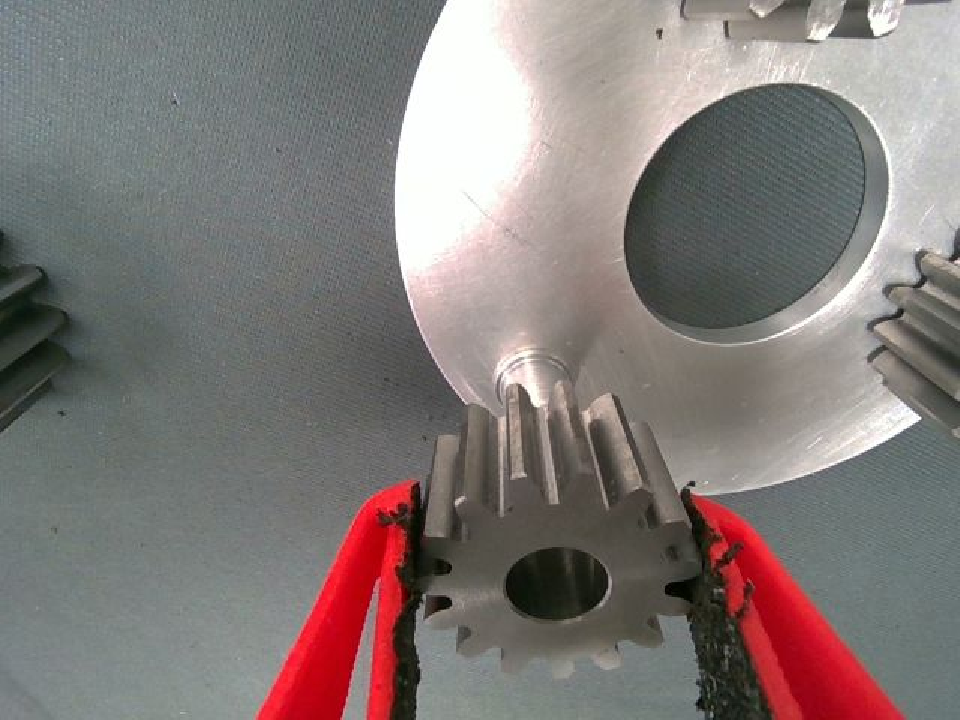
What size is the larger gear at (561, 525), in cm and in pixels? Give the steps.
Actual span: about 4.7 cm
Endpoints: (561, 381), (561, 675)
Span in the image = 675 - 381 = 294 px
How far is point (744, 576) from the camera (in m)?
0.075
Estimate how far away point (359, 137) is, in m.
0.110
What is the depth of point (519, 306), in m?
0.121
